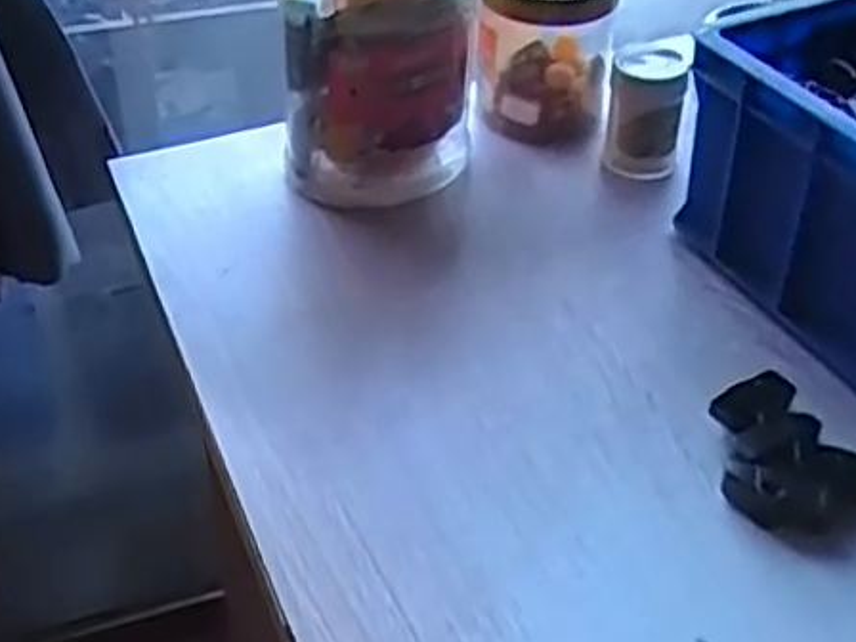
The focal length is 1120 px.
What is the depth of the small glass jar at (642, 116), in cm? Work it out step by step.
Opposite edges: (657, 39), (636, 180)
Physical span ≈ 8.7 cm
Span in the image = √((657 - 636)² + (180 - 39)²) = 143 px
Distance = focal length × physical span / span in the image = 1120 × 8.7 / 143 = 68.1 cm
